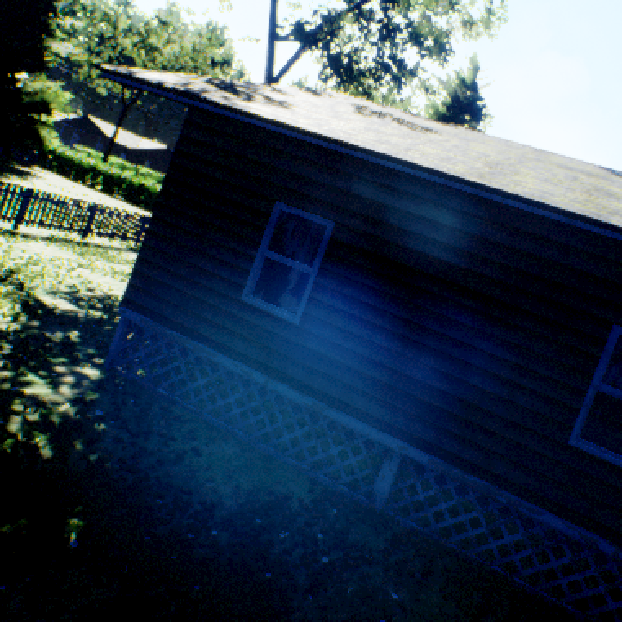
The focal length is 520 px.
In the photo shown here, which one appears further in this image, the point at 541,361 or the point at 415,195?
the point at 415,195

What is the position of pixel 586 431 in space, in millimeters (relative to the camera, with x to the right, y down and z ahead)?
(6642, 2902, 11937)

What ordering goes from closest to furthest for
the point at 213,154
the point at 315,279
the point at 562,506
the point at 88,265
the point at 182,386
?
1. the point at 562,506
2. the point at 315,279
3. the point at 213,154
4. the point at 182,386
5. the point at 88,265

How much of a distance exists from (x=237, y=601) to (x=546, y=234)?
525 cm

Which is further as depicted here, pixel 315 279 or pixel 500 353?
pixel 315 279

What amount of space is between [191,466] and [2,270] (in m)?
8.40

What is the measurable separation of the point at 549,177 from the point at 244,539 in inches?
241

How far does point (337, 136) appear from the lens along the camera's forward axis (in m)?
6.29

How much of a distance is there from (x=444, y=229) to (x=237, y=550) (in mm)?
4499

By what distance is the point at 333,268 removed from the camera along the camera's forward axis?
7.57 m

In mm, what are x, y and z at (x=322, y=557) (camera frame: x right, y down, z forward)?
(180, 2703, 6072)

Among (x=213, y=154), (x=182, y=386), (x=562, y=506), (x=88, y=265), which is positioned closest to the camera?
(x=562, y=506)

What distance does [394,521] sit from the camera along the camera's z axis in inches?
285

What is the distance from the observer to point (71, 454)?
21.6 feet

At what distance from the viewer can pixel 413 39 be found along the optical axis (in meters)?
20.0

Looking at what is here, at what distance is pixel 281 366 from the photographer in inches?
312

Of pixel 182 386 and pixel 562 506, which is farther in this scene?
pixel 182 386

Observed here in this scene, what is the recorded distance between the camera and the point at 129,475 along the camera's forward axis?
6.54 meters

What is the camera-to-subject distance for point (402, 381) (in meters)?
7.14

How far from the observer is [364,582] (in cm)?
587

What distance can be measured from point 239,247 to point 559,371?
4.95 metres

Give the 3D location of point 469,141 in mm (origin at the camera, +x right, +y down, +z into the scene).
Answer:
(3002, -3205, 9293)

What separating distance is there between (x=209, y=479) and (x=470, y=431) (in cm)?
336
